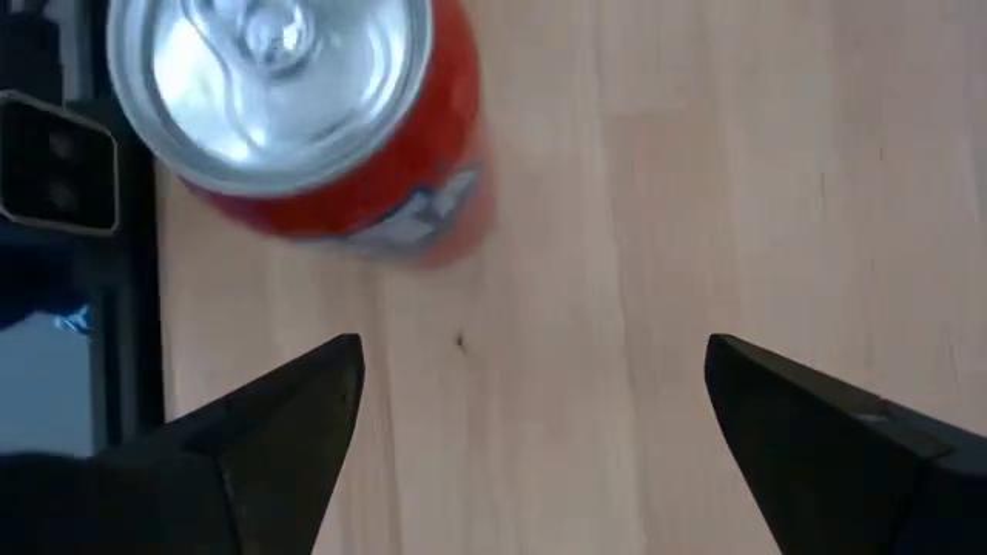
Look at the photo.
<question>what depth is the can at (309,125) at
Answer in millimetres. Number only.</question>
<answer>80</answer>
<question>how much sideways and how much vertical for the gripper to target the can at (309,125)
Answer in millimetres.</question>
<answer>left: 40; up: 51</answer>
